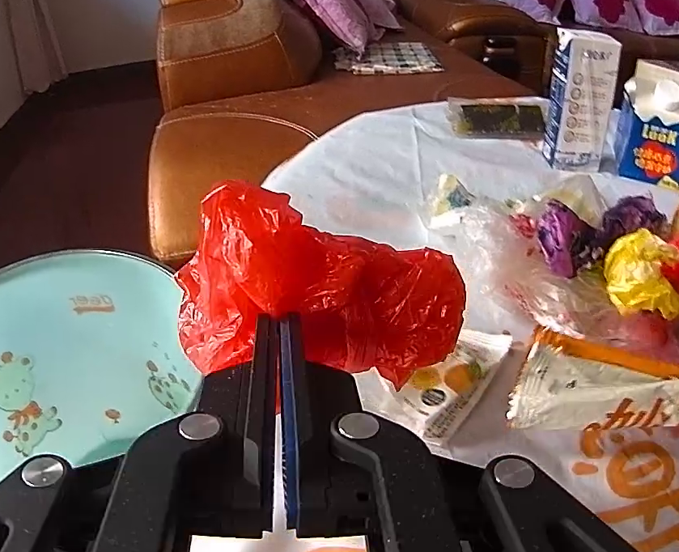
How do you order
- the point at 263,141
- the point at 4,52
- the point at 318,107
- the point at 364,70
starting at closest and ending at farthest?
the point at 263,141
the point at 318,107
the point at 364,70
the point at 4,52

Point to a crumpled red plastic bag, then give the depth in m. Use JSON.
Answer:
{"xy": [323, 297], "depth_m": 0.124}

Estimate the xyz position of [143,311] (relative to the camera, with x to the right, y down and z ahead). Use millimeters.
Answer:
(-153, 31, 374)

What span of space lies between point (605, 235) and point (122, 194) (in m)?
1.632

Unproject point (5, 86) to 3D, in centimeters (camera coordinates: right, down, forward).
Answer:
(-155.1, -85.1, 182.6)

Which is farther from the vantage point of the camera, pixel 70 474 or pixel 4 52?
pixel 4 52

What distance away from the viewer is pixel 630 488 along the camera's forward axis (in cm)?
19.8

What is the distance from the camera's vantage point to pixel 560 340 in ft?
0.674

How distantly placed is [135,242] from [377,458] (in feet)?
4.774

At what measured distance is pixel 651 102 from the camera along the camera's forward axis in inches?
15.40

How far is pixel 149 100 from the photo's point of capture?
7.471ft

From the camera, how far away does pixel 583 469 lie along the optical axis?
21.3cm

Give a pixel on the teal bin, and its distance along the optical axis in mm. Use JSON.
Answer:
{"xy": [48, 378], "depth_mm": 389}

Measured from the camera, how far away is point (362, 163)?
43.1cm

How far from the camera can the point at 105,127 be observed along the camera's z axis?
2.027m

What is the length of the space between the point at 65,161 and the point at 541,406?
205.9 cm

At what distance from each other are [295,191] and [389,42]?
1.489m

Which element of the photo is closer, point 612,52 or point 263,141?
point 612,52

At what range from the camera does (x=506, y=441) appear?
0.228 m
